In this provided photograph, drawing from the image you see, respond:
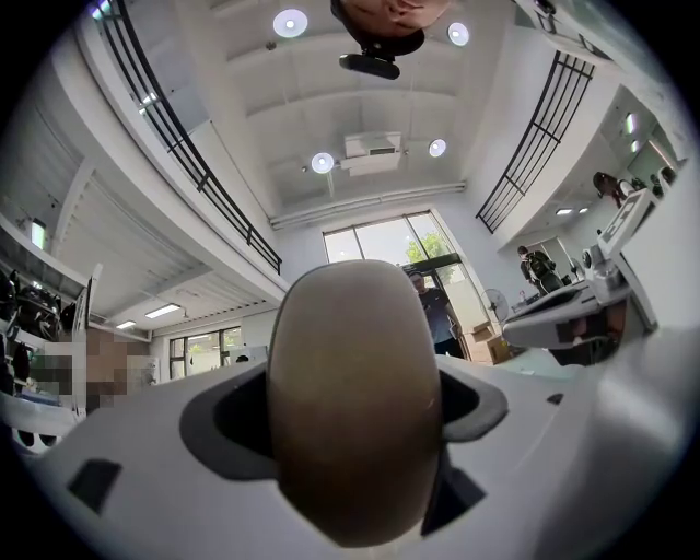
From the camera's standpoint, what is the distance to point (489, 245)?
13.268 ft

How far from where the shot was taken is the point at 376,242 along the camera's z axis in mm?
4741

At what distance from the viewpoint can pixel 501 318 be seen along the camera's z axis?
3.01 meters

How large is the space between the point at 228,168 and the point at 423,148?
5.44m

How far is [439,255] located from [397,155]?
9.851 ft

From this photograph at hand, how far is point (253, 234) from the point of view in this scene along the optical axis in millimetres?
3180

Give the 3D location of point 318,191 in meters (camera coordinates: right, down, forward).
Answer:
(-1.030, -2.839, 4.945)

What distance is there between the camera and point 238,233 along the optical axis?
8.595 ft

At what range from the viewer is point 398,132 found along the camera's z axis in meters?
3.23

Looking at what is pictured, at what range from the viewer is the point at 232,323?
148.34 inches

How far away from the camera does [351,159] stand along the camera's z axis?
3.64m

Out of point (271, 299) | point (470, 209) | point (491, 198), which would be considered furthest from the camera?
point (470, 209)

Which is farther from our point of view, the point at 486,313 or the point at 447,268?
the point at 447,268

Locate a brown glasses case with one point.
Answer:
(353,372)

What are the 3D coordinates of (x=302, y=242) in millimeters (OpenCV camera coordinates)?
(-1374, -1060, 4550)

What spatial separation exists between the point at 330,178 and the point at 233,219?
2.74 metres

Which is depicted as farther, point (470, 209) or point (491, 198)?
point (470, 209)

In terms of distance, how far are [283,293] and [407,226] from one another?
4086 mm
